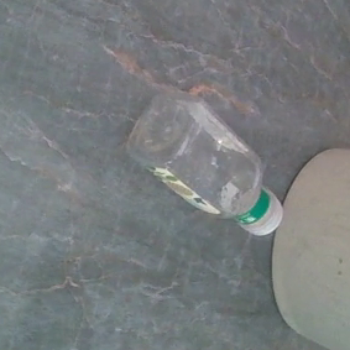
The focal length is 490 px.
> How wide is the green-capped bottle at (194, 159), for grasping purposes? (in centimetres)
Around 6.4 centimetres
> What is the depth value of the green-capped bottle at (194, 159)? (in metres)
Around 0.343 metres
